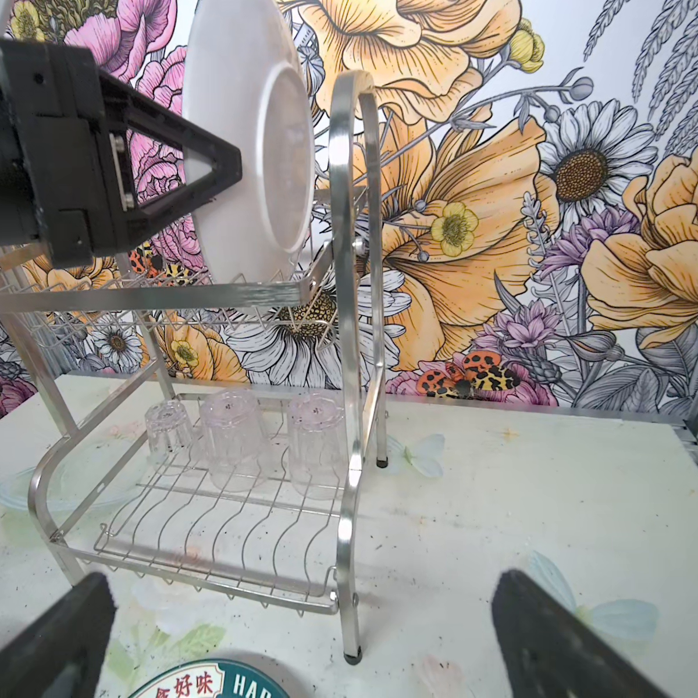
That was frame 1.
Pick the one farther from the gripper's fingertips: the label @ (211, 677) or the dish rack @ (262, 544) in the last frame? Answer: the dish rack
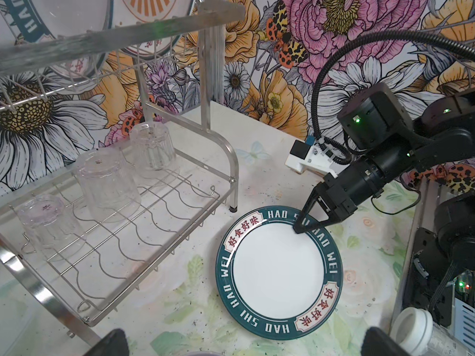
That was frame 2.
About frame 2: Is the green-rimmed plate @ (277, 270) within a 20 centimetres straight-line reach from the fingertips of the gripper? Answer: no
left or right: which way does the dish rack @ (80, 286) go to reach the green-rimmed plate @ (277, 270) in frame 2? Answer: right
